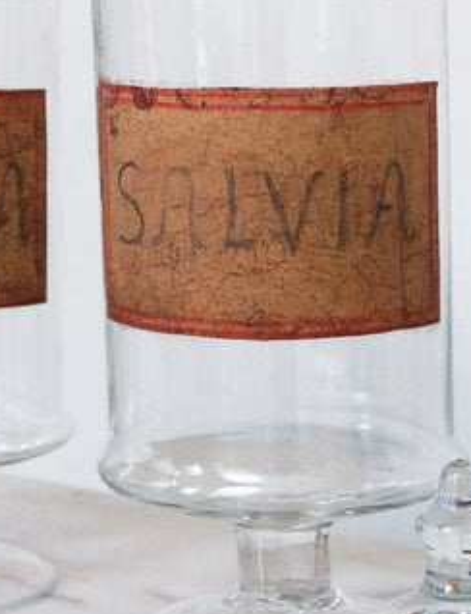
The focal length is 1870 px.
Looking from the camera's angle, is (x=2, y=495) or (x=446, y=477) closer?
(x=446, y=477)

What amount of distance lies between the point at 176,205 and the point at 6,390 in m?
0.16

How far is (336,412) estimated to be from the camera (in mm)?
635

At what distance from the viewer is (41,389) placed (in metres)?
0.76

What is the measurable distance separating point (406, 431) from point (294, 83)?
13cm

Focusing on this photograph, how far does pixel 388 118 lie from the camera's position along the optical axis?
621 millimetres

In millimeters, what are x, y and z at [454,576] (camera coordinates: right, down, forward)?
(60, 74, 524)

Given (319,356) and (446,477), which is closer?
(446,477)

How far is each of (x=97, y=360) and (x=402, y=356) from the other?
0.40 metres

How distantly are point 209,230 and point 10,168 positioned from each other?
12cm

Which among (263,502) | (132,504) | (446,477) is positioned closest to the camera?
(446,477)

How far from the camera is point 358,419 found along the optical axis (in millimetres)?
640

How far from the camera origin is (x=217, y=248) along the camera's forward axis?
62 centimetres

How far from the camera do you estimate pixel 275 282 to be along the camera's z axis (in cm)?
62

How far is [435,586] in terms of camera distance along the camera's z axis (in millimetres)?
525

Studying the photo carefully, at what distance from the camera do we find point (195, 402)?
2.12 feet

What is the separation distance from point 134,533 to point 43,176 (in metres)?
0.18

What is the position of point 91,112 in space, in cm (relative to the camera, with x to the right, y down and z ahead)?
(-8, -11, 102)

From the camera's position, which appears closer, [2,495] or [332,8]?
[332,8]

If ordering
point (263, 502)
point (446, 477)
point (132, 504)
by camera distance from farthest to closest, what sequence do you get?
point (132, 504)
point (263, 502)
point (446, 477)

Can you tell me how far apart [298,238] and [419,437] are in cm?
9

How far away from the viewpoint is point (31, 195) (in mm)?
713

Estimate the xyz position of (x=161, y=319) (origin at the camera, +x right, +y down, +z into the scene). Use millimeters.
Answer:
(-25, 4, 638)
